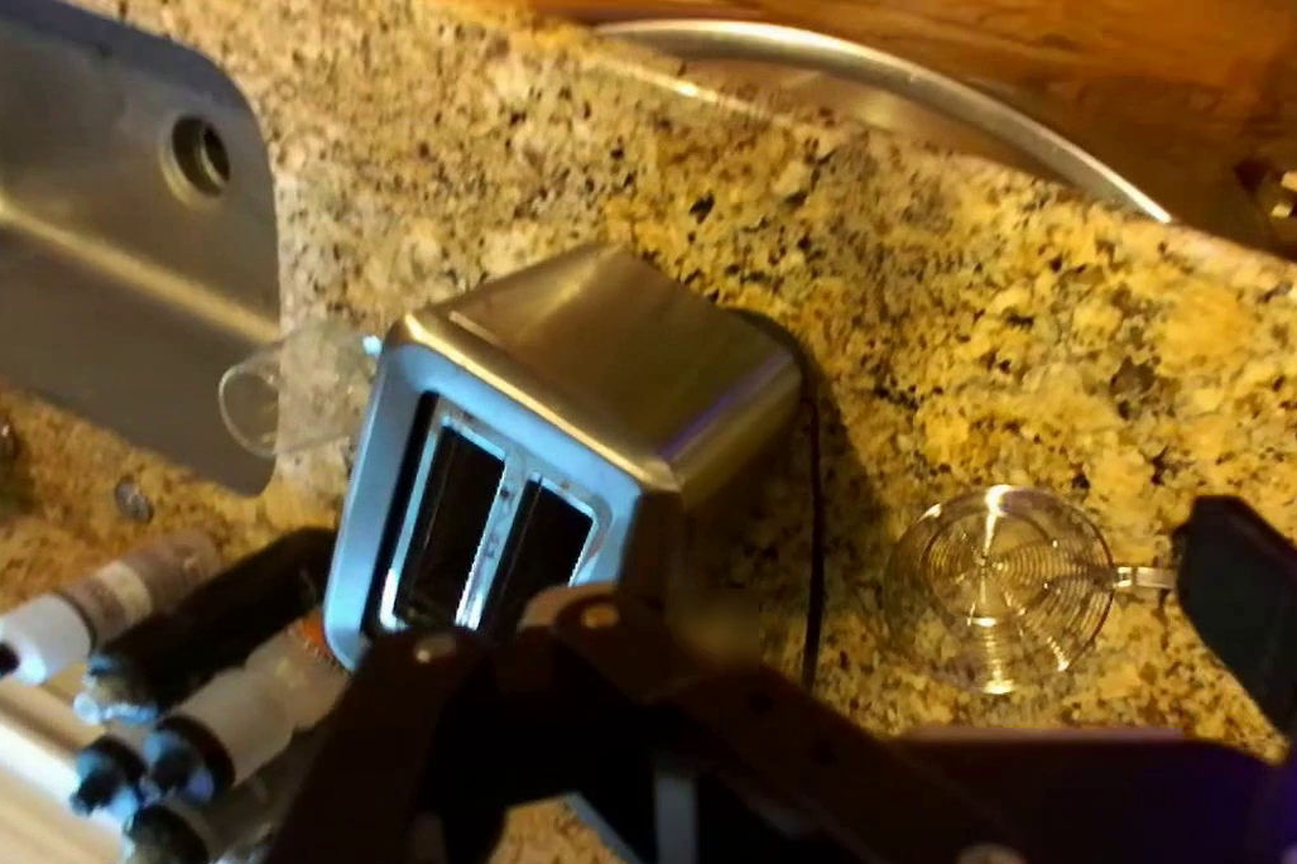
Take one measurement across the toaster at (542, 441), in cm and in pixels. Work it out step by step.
Physical size ≈ 26.5 cm
Opposite edges: (351, 481), (801, 387)
Size in the image = √((801 − 351)² + (481 − 387)²) = 460 px
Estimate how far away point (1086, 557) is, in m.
0.581
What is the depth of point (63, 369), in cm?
97.7
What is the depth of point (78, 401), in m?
0.937
